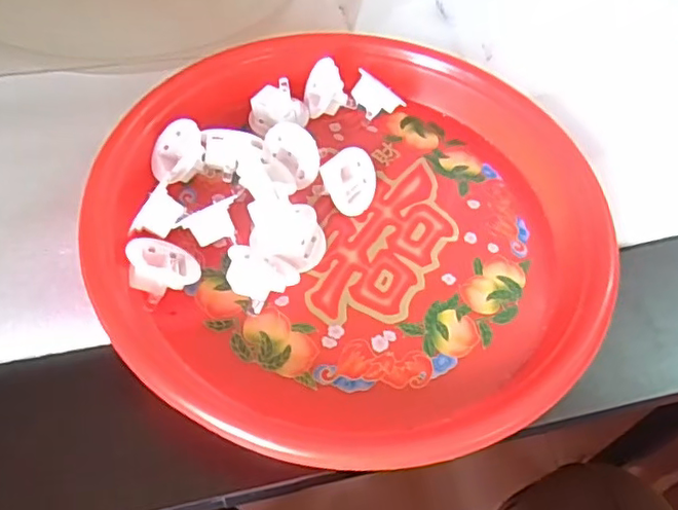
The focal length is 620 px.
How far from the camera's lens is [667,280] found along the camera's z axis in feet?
1.038

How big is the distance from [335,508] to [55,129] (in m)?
0.823

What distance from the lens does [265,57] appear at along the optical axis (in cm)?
34.0

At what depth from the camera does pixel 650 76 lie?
1.268 feet

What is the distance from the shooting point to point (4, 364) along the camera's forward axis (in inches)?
10.40

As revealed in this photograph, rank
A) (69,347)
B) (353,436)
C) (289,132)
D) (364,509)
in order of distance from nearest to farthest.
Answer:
(353,436)
(69,347)
(289,132)
(364,509)

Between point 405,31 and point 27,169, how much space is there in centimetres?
25.1

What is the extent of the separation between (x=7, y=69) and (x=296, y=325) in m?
0.238

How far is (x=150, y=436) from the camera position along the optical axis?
0.268 metres

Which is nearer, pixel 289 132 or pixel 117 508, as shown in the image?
pixel 117 508

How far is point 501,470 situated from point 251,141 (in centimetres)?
86.1

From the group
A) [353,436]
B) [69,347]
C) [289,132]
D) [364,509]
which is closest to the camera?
[353,436]

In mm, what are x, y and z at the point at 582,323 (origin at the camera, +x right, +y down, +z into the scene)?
(104, 29, 262)

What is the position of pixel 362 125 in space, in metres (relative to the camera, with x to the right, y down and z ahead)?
(0.013, -0.073, 0.350)

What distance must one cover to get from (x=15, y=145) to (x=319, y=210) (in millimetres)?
166

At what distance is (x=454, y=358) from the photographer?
0.891 ft

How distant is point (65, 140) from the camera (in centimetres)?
33.3

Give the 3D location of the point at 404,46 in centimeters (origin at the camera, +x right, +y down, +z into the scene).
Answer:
(3.7, -11.8, 35.1)

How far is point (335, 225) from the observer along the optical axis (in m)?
0.307

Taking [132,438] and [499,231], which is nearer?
[132,438]

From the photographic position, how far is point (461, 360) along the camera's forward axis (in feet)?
0.890

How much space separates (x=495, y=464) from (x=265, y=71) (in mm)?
871

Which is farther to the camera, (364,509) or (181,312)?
(364,509)
